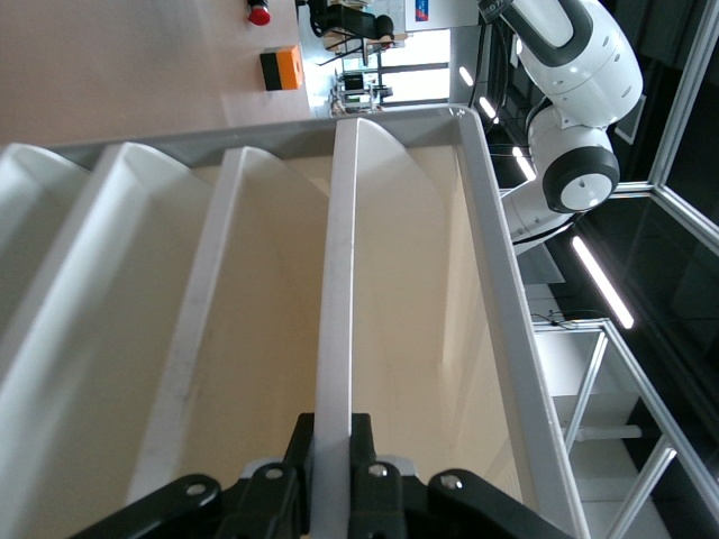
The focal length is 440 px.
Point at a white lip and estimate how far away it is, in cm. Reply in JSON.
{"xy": [337, 280], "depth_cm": 17.2}
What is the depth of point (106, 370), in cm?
21.6
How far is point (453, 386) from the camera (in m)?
0.388
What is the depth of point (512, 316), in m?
0.167
